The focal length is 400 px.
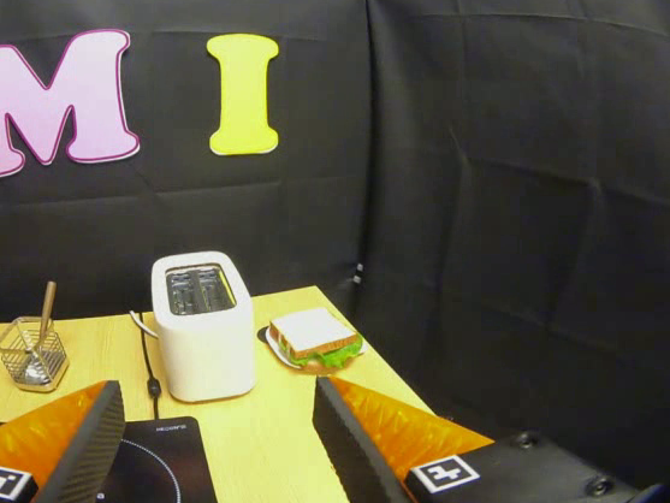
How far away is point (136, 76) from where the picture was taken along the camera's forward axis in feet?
2.137

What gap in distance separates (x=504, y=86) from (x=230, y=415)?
0.909 meters

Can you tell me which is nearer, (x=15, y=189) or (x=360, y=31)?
(x=15, y=189)

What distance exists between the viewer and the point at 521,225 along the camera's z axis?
0.813 m

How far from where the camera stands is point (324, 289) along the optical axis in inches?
44.24

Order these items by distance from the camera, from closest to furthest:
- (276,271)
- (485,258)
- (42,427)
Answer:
(42,427), (485,258), (276,271)

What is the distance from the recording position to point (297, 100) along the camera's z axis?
881mm

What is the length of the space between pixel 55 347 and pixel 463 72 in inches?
42.36

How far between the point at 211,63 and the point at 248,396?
2.498 feet

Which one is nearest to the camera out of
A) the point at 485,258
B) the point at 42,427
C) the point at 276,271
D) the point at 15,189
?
the point at 42,427

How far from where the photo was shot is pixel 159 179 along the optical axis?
0.761 m

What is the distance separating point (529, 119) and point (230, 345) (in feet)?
2.597

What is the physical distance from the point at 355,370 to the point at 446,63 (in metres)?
0.811

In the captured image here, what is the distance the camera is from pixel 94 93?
2.014ft

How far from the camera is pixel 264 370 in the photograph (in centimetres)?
57.0

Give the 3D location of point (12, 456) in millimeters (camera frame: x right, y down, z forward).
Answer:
(-78, 69, 63)

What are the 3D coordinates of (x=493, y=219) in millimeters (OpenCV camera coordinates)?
(381, -73, 858)

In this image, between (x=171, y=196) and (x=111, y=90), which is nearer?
(x=111, y=90)

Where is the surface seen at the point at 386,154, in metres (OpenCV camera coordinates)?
(0.151, -0.289, 1.019)

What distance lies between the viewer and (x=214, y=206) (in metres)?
0.852

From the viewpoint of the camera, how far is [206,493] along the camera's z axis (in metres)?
0.302

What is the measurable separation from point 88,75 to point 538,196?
101.2 cm

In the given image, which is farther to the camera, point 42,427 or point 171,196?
point 171,196
